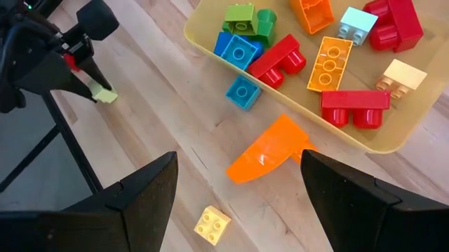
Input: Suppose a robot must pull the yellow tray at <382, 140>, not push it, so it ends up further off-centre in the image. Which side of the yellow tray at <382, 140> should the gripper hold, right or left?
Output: right
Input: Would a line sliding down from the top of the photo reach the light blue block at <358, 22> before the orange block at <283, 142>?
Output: yes
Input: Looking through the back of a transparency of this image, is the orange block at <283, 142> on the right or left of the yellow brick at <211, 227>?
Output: left
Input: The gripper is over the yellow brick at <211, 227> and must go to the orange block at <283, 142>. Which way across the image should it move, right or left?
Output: right
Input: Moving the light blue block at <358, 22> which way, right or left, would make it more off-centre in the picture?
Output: right
